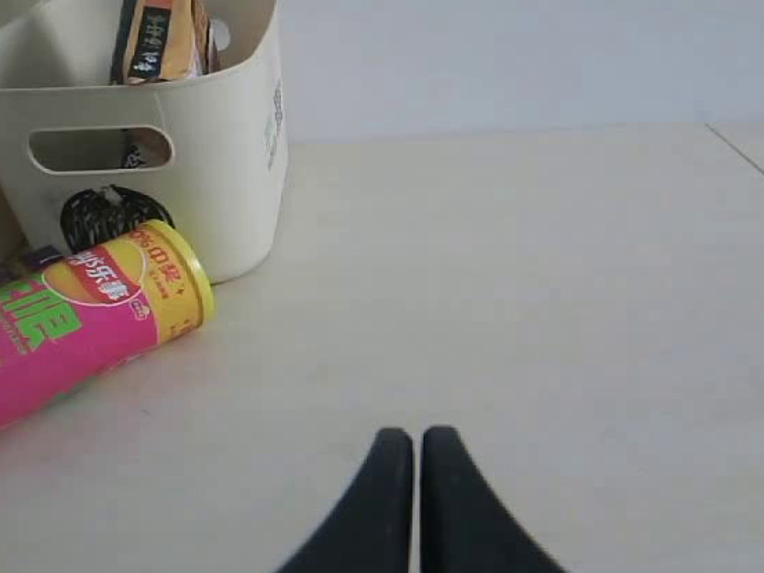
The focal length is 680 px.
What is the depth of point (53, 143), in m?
0.434
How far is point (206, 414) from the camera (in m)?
0.369
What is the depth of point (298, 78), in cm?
62.6
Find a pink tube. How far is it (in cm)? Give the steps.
Pixel: (82, 323)
Endpoints: (51, 264), (104, 370)
Size in the image = √((104 − 51)² + (370 − 264)²) = 119 px
Real size ≈ 6.2 cm
Distance from the camera = focal length × real size / size in the image = 680 × 6.2 / 119 = 35.4 cm
